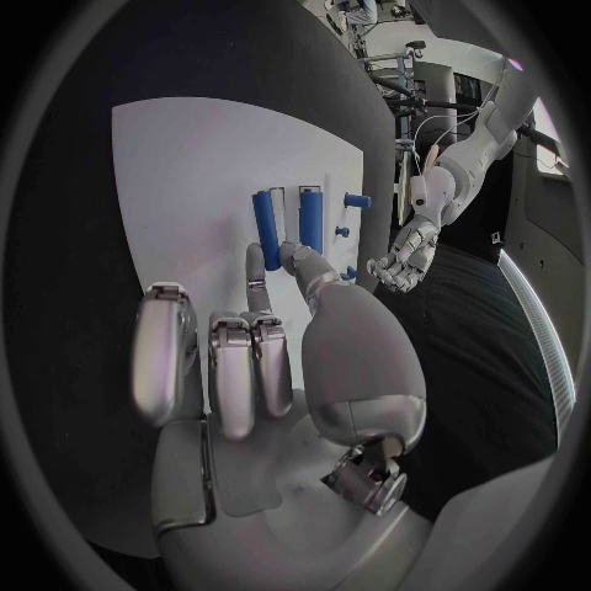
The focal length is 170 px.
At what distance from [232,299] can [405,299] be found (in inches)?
50.63

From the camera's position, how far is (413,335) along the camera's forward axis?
0.84 m

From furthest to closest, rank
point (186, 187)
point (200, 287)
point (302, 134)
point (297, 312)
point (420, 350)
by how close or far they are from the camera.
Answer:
point (420, 350)
point (297, 312)
point (302, 134)
point (200, 287)
point (186, 187)

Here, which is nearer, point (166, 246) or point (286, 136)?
point (166, 246)

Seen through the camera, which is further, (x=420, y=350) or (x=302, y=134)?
(x=420, y=350)

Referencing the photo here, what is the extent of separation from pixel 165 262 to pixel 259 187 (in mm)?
94

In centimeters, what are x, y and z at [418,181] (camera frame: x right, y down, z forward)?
(26.6, -19.2, 25.7)

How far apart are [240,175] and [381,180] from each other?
46.3cm

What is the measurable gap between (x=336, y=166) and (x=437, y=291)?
4.635 ft

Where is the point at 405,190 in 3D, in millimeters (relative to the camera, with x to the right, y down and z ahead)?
(979, -725, 1116)

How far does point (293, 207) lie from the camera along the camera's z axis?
0.563ft

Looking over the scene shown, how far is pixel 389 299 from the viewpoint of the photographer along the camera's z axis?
110.0cm

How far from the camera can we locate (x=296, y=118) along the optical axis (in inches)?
5.63

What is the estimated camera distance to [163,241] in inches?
3.54

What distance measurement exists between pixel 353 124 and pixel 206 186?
0.982 feet

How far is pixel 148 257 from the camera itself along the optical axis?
3.31 inches

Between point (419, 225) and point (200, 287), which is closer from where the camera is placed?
point (200, 287)

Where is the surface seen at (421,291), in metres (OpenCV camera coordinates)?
(1.046, -0.026, 1.092)

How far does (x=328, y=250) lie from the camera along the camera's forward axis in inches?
9.59

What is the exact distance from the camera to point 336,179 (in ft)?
0.72

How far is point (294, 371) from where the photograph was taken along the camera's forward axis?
0.860ft

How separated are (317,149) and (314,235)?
9.9cm

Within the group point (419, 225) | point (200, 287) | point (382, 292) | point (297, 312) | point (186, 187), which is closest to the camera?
point (186, 187)
